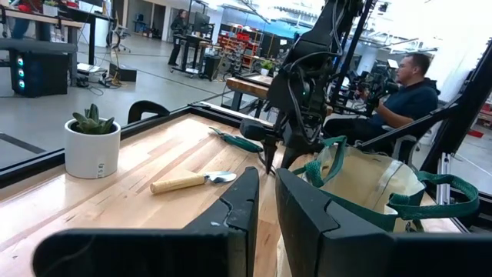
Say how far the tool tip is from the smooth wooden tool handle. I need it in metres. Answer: 0.323 m.
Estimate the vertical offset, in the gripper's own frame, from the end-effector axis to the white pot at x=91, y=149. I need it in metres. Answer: Down 0.086 m.
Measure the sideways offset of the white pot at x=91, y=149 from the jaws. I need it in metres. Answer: Left 0.250 m.
